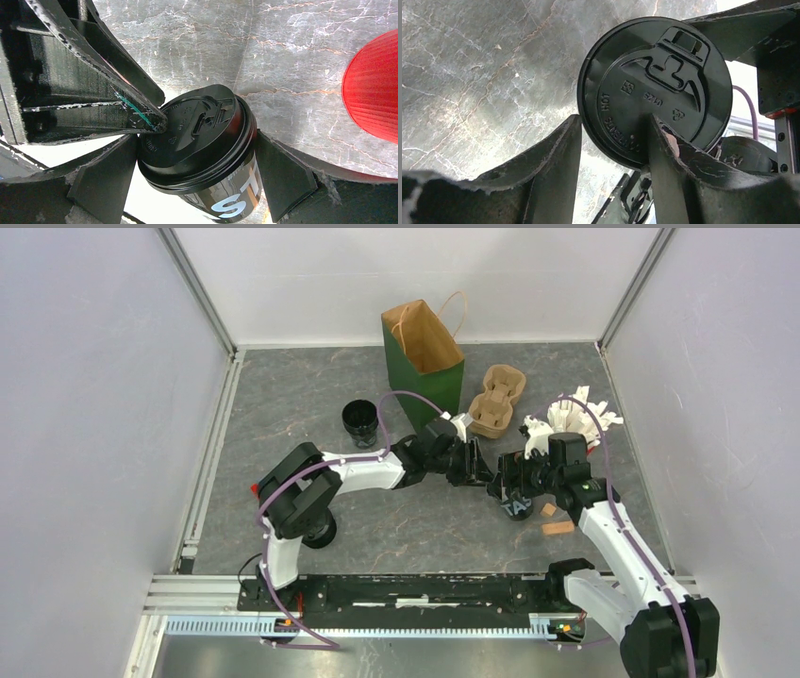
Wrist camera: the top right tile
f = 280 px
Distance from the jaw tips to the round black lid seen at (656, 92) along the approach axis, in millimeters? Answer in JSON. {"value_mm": 16}
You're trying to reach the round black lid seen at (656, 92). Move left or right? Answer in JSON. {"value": "right"}
